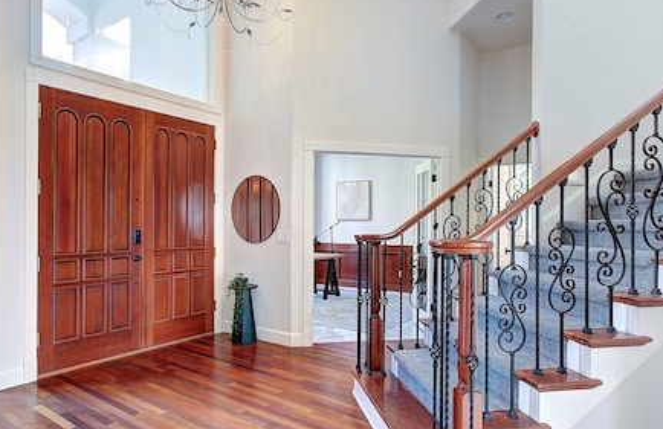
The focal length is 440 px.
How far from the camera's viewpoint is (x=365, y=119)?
4845 mm

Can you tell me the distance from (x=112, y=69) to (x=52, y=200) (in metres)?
1.79

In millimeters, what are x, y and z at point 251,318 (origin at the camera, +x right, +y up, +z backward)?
(-865, -1119, -4786)

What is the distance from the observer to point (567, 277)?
284cm

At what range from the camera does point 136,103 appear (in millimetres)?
4406

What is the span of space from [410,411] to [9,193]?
11.4ft

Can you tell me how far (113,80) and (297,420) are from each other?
3.46 m

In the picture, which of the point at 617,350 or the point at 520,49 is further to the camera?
the point at 520,49

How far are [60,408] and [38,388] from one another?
54 cm

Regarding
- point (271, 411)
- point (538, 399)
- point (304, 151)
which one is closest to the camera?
point (538, 399)

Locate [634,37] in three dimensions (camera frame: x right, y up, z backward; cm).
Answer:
(241, 141, -350)

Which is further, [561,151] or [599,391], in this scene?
[561,151]

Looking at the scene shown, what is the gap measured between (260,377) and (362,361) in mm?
895

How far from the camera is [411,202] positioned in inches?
311

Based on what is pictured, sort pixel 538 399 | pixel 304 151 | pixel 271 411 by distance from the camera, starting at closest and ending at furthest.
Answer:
pixel 538 399
pixel 271 411
pixel 304 151

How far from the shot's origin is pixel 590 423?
6.65 feet

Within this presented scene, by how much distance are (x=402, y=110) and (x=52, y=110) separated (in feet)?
11.1

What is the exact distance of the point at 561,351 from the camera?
6.84 ft

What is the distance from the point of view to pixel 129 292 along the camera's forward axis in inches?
172

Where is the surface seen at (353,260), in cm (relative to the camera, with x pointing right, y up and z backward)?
(42, -87, -840)

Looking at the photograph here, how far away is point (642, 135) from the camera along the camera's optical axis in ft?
11.7

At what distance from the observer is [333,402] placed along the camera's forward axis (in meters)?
3.25

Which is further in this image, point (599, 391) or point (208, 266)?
point (208, 266)
